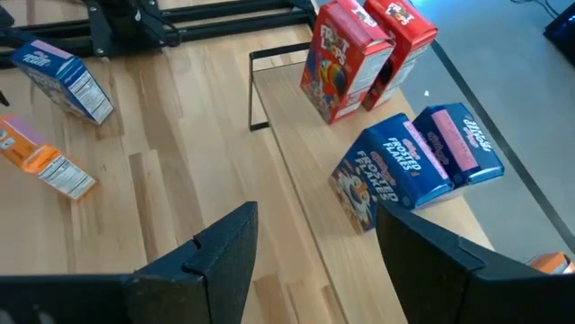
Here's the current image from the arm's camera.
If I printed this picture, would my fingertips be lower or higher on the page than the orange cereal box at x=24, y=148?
lower
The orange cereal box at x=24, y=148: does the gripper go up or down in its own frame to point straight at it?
down
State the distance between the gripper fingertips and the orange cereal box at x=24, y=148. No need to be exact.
approximately 0.38 metres
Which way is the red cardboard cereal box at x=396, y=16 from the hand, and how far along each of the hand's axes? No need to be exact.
0.09 metres to the right, 0.09 metres up, 0.23 metres forward
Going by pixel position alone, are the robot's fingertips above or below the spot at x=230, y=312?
above
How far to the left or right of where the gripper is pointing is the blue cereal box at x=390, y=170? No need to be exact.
0.07 metres to the right
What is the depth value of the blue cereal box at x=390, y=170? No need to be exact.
approximately 0.23 metres
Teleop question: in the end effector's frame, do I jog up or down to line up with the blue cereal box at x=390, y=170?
down
